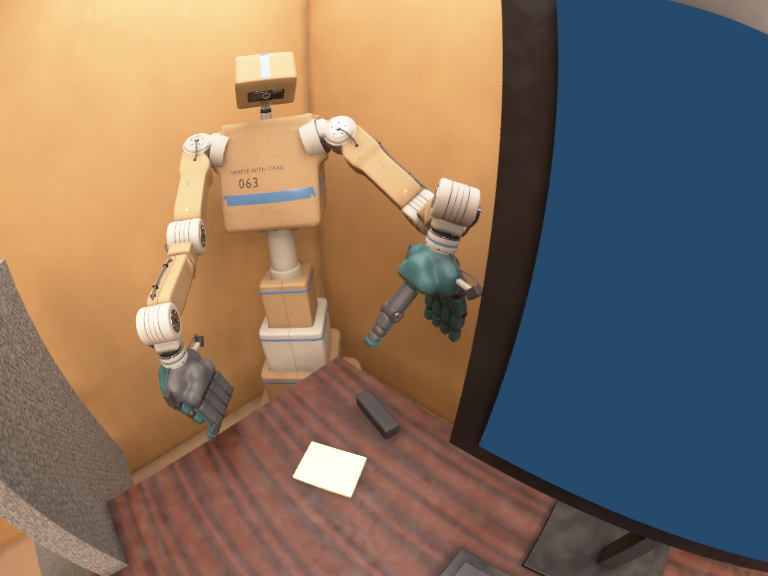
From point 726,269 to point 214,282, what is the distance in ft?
4.973

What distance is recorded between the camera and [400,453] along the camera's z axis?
0.615 m

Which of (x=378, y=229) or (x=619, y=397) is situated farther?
(x=378, y=229)

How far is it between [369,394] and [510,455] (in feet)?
1.381

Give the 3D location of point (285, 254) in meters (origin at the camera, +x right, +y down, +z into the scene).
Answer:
(-0.344, -0.117, 1.050)

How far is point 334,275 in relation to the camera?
1682mm

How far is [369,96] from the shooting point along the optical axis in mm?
1061

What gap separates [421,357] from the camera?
1.464 meters

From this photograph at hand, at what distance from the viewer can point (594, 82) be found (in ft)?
0.501

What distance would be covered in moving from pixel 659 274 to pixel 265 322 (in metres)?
1.225

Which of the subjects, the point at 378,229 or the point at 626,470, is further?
the point at 378,229

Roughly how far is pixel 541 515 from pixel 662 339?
0.496m

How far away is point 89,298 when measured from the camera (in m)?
0.817

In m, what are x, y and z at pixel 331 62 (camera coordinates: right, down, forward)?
(-0.228, -0.977, 1.098)

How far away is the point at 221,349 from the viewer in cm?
138.5

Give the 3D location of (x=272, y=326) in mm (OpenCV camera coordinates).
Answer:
(-429, 148, 1145)

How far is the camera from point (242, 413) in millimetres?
1545

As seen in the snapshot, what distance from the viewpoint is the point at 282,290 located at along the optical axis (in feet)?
3.503

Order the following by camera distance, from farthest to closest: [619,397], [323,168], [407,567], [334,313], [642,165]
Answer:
[334,313], [323,168], [407,567], [619,397], [642,165]

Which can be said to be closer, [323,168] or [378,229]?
[323,168]

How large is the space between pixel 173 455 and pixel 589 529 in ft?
5.892

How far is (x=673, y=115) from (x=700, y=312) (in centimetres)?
14.8

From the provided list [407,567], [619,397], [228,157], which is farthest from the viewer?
[228,157]
